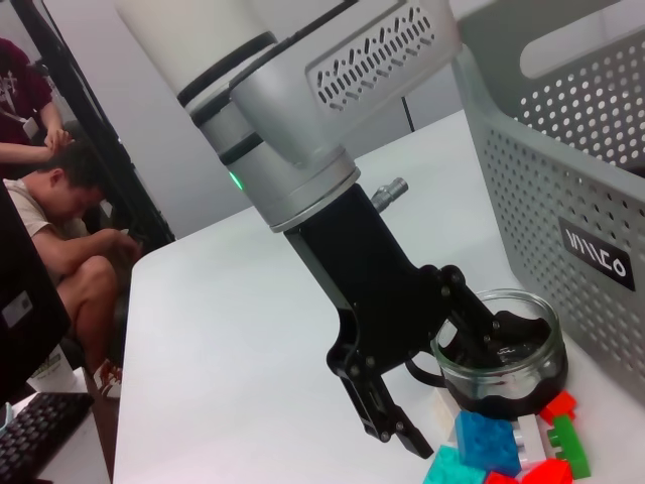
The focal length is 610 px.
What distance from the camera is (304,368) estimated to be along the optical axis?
0.477 metres

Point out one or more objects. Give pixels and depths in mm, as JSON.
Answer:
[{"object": "table", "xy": [232, 343], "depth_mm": 544}, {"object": "teacup", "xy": [500, 351], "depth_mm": 365}]

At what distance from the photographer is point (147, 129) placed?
0.822 metres

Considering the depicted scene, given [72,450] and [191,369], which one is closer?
[191,369]

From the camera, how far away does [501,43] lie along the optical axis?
16.82 inches

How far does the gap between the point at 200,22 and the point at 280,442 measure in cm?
28.0

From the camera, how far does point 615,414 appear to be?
13.52 inches

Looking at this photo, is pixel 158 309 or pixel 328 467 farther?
pixel 158 309

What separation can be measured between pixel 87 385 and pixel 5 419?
123 millimetres

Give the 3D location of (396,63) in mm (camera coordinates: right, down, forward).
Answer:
(29, -77, 258)

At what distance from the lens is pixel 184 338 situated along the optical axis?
58.2 cm

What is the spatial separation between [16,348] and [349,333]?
0.690 metres

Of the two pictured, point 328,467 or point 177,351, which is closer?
point 328,467

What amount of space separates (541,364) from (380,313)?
104 millimetres

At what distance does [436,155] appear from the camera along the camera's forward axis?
707mm

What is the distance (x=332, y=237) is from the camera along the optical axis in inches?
11.25

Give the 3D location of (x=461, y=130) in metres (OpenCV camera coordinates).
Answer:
(0.160, -0.139, 0.742)

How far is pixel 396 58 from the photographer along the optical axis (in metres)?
0.258
